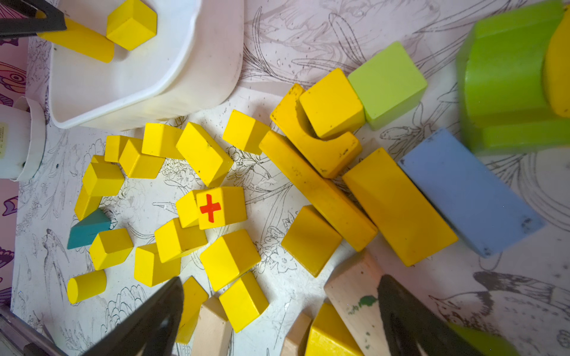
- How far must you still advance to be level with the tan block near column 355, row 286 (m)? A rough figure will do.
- ~0.01 m
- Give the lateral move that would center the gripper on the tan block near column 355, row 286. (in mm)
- 41 mm right
